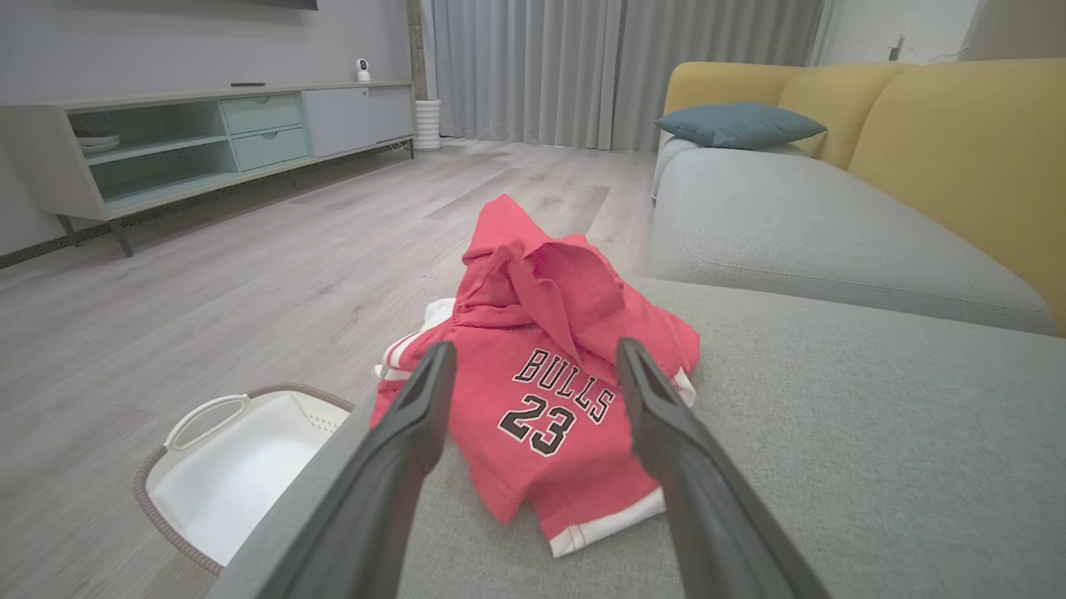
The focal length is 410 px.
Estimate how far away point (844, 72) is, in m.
1.561
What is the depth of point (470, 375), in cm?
24.2
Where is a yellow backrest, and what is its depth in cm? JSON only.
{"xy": [960, 152], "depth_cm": 84.7}
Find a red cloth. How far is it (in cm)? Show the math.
Pixel: (550, 309)
Opposite edges: (476, 488), (618, 275)
Apparent span = sqrt((618 - 476)**2 + (488 - 275)**2) = 256 px
Physical span ~ 14.3 cm
Depth = focal length * physical span / apparent span = 410 * 14.3 / 256 = 22.9 cm
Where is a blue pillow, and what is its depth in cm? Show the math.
Pixel: (745, 126)
Opposite edges: (658, 126), (824, 126)
Apparent span = 824 - 658 = 166 px
Physical span ~ 63.9 cm
Depth = focal length * physical span / apparent span = 410 * 63.9 / 166 = 157.8 cm
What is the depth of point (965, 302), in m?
0.551
